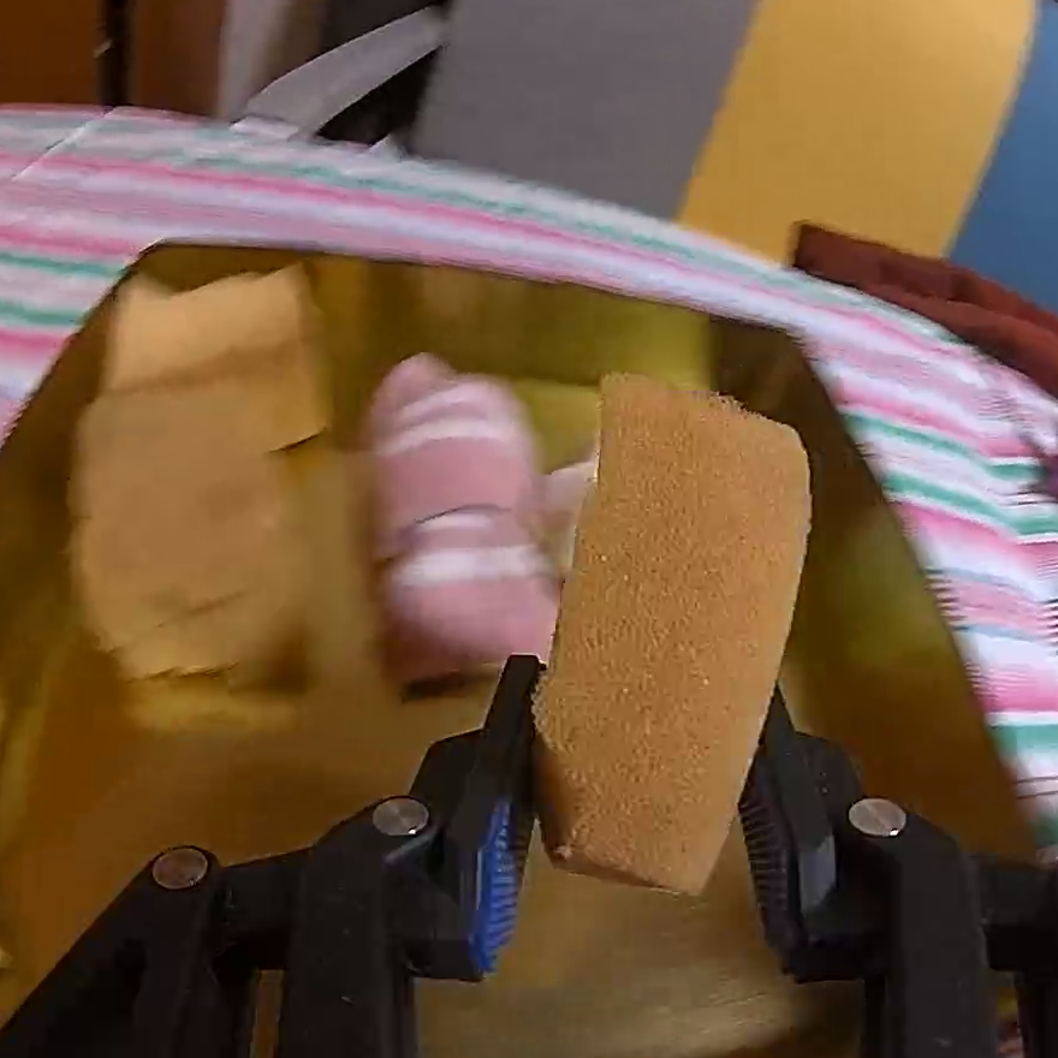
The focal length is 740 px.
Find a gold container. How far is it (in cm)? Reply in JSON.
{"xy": [635, 1021], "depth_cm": 14.8}
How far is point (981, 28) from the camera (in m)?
0.79
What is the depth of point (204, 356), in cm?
19.8
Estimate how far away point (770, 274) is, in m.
0.46
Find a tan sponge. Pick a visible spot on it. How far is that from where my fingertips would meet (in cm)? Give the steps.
Where the fingertips would meet: at (634, 671), depth ≈ 13.1 cm
Tan sponge: at (682, 587), depth ≈ 9.1 cm
Forward = object depth - fingertip depth = 9.1 - 13.1 = -4.0 cm
Right of the fingertips ≈ 0.6 cm
Down from the fingertips ≈ -2.1 cm
Straight-line distance = √(forward² + right² + down²) = √((-4.0)² + 0.6² + (-2.1)²) = 4.6 cm
